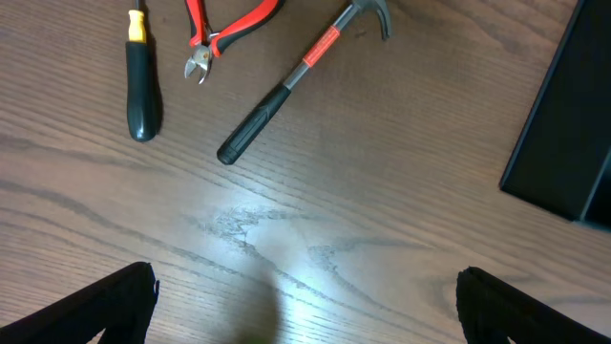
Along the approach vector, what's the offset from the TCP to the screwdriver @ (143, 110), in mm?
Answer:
about 168 mm
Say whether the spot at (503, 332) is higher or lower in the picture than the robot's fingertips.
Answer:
lower
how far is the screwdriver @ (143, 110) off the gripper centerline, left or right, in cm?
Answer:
12.8 cm left
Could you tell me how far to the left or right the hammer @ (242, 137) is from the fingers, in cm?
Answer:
5.3 cm left
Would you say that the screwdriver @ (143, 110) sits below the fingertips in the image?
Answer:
no
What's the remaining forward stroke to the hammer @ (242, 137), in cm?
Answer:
about 17.2 cm
